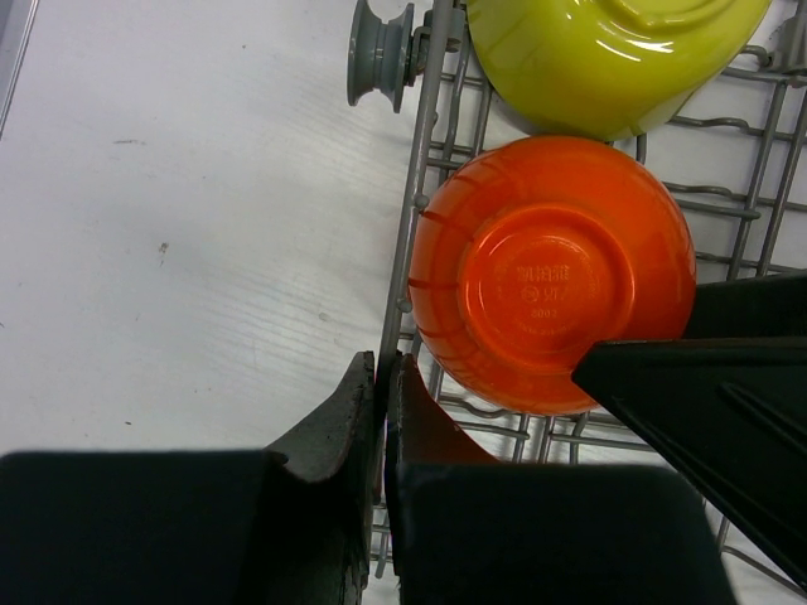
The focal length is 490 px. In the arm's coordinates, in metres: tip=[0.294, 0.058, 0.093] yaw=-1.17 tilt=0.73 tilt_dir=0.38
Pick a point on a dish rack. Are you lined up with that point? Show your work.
Dish rack: pixel (520, 437)
Spot straight below the gripper: (384, 387)
Gap right in the image ~ 0.062 m
Gap up in the image ~ -0.046 m
Image right, in the arm's axes = (cos(yaw), sin(yaw)) = (cos(-1.17), sin(-1.17)) = (0.390, -0.921)
Image up, in the arm's axes = (-sin(yaw), cos(yaw)) = (0.921, 0.390)
Move = gap right * image right + gap up * image up = 0.062 * (0.390, -0.921) + (-0.046) * (0.921, 0.390) = (-0.018, -0.075) m
Target = tip + move = (0.294, 0.058) + (-0.018, -0.075) = (0.276, -0.017) m
Length of the move = sqrt((-0.018)**2 + (-0.075)**2) = 0.077 m
Lined up (within 0.02 m)? 0.077 >= 0.02, so no
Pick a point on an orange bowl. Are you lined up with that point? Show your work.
Orange bowl: pixel (552, 246)
Spot straight below the gripper: (384, 387)
Gap right in the image ~ 0.050 m
Gap up in the image ~ 0.043 m
Image right, in the arm's axes = (cos(yaw), sin(yaw)) = (cos(-1.17), sin(-1.17)) = (0.390, -0.921)
Image up, in the arm's axes = (-sin(yaw), cos(yaw)) = (0.921, 0.390)
Move = gap right * image right + gap up * image up = 0.050 * (0.390, -0.921) + 0.043 * (0.921, 0.390) = (0.059, -0.029) m
Target = tip + move = (0.294, 0.058) + (0.059, -0.029) = (0.353, 0.029) m
Length of the move = sqrt(0.059**2 + (-0.029)**2) = 0.066 m
Lined up (within 0.02 m)? 0.066 >= 0.02, so no
